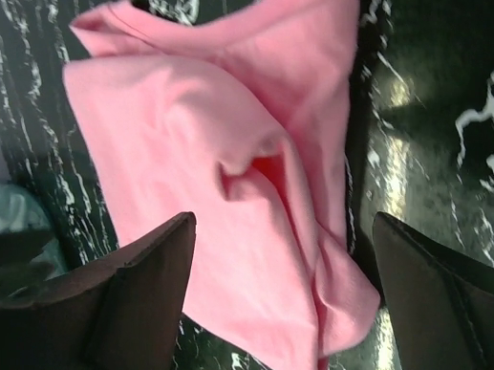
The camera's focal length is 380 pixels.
1. how far the pink cloth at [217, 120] from gripper fingers
about 2.2 inches
